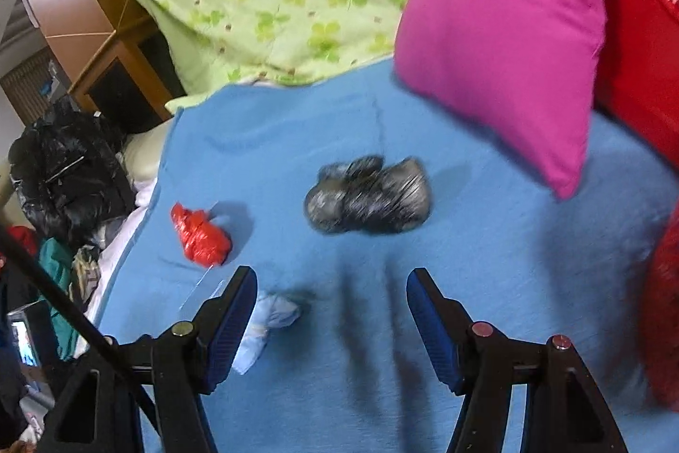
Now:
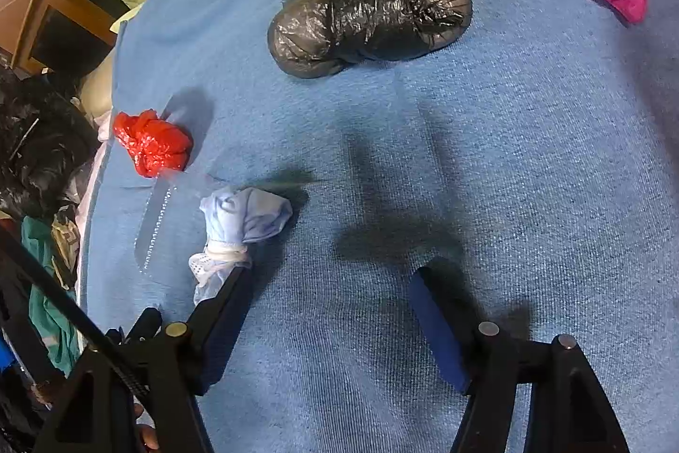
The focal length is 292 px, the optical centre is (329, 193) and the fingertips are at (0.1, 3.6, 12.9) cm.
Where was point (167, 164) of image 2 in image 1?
[212, 258]
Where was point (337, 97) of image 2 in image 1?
[340, 250]
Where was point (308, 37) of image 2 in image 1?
[329, 212]
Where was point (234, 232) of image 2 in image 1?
[263, 318]
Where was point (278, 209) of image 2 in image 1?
[292, 311]
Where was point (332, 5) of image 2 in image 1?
[347, 194]
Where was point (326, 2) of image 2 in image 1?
[345, 191]
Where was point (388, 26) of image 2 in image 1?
[376, 216]
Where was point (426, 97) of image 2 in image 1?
[390, 261]
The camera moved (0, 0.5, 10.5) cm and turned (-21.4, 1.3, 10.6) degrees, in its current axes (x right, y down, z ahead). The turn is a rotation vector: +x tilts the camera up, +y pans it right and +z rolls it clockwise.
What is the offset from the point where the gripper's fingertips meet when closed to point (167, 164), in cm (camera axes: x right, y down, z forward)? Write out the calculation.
In image 1: (212, 258)
Lens distortion: too large to triangulate
Depth ≈ 23.2 cm
Right of the camera ≈ -14.5 cm
Down from the camera ≈ -2.6 cm
From the fingertips = (right, down, depth) - fingertips = (-14.5, -2.6, 23.2) - (0.1, 3.6, 12.9) = (-14.6, -6.2, 10.3) cm
Would closing now pinch that exact spot? no
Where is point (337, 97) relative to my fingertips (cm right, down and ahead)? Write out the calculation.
In image 1: (340, 250)
Lens distortion: too large to triangulate
Depth ≈ 16.4 cm
Right of the camera ≈ 0.5 cm
Down from the camera ≈ -5.6 cm
From the fingertips = (right, down, depth) - fingertips = (0.5, -5.6, 16.4) - (0.1, 3.6, 12.9) = (0.4, -9.2, 3.5) cm
Would closing now pinch that exact spot? no
